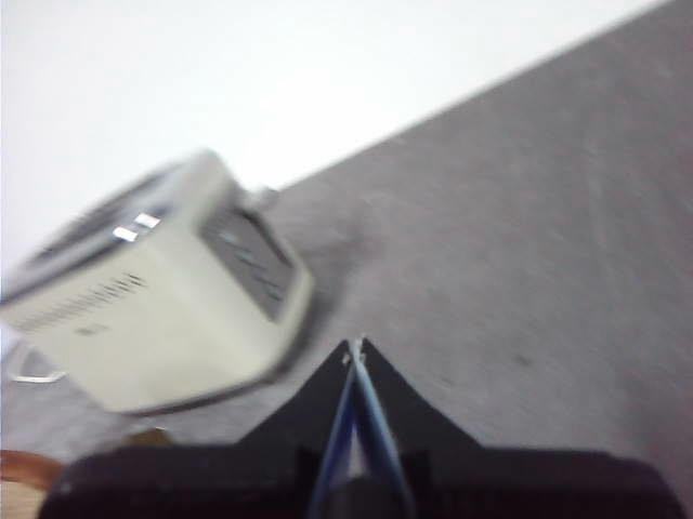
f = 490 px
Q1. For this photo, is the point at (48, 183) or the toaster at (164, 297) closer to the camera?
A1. toaster at (164, 297)

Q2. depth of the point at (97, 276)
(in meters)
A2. 0.366

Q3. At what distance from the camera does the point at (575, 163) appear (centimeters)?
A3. 45.3

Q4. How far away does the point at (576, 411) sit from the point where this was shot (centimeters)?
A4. 26.7

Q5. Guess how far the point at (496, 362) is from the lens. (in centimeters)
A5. 32.0

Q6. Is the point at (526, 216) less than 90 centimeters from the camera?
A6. Yes.

